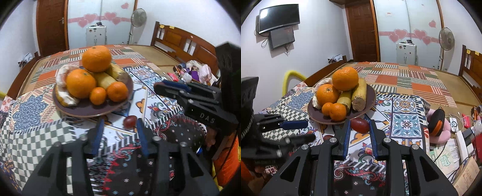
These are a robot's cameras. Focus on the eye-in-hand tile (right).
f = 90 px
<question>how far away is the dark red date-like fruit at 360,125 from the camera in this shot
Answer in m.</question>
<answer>It's roughly 0.112m from the lens.</answer>
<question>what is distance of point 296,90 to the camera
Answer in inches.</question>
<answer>About 25.5in.</answer>
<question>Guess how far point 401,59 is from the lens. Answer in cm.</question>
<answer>Roughly 144.8cm from the viewpoint.</answer>
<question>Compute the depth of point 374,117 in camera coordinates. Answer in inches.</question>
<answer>8.2in or so.</answer>
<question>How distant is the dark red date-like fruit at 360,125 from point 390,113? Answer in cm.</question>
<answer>approx 12.3cm</answer>
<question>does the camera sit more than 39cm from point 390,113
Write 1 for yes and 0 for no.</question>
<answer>0</answer>
